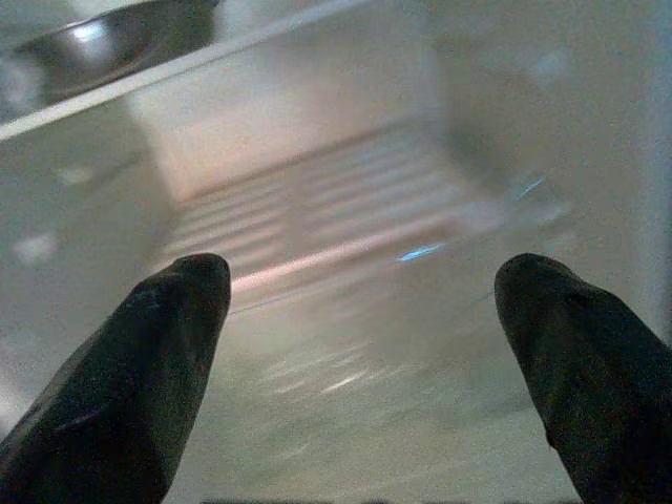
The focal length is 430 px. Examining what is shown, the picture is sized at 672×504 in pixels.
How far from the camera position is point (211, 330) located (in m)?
0.088

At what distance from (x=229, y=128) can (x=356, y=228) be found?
0.910 ft

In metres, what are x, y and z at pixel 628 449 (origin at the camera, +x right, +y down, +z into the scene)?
(0.041, 0.028, 0.061)

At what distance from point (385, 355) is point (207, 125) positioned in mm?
340

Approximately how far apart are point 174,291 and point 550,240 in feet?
1.024

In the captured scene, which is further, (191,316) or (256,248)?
(256,248)

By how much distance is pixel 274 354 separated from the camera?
1.353 feet

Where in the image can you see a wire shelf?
[337,219]

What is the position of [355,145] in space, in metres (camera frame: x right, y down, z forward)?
(0.017, -0.121, 0.489)

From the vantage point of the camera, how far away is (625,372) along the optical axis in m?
0.062

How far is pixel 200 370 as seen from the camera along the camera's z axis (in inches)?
3.15

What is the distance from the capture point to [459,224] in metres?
0.305

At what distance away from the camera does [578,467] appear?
72 mm

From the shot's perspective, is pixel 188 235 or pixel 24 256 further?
pixel 188 235

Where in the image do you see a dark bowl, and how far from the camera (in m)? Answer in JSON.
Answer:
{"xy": [95, 37], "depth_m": 0.253}

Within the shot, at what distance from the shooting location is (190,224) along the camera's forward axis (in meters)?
0.453

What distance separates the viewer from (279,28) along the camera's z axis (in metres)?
0.254

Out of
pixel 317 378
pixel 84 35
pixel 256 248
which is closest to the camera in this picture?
pixel 84 35

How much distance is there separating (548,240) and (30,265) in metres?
0.375
